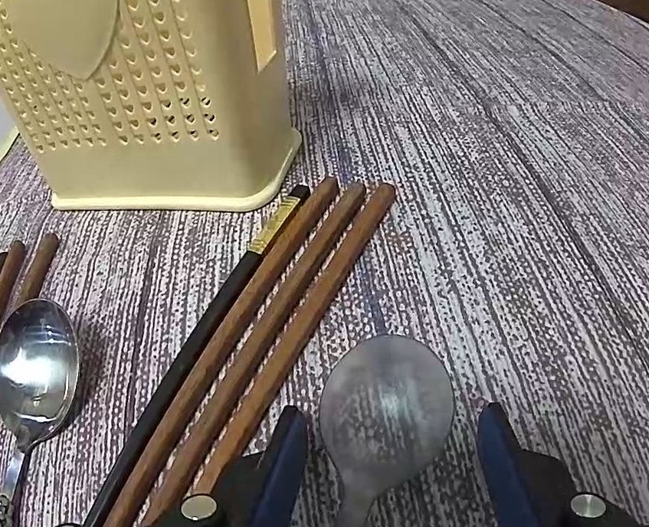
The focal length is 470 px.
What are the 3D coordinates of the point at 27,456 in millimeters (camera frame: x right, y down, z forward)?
(-105, 63, 129)

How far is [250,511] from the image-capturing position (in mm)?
76

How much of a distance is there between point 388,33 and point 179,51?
228 mm

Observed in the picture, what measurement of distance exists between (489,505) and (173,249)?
0.149m

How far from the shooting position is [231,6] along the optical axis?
13.9 cm

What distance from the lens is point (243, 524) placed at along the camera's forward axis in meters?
0.073

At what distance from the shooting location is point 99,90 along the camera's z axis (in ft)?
0.540

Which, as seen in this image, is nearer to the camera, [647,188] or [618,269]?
[618,269]

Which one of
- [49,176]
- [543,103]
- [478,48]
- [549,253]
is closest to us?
[549,253]

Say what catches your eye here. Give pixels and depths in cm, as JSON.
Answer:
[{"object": "dull grey round-bowled metal spoon", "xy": [386, 397], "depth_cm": 11.7}, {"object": "brown wooden chopsticks", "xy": [267, 332], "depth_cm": 14.7}, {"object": "heart", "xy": [67, 17], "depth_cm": 13.8}, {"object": "purple striped tablecloth", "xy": [620, 263], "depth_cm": 15.3}]

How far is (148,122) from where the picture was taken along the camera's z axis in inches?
6.88

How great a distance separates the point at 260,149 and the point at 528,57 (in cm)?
21.7

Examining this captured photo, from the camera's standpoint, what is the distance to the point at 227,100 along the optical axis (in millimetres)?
163

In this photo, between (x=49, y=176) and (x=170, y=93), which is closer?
(x=170, y=93)

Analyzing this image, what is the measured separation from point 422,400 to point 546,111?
196 millimetres

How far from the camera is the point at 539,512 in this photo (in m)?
0.068

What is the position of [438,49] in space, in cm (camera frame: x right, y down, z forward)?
(7.6, -15.2, 30.1)

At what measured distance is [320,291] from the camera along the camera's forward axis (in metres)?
0.155
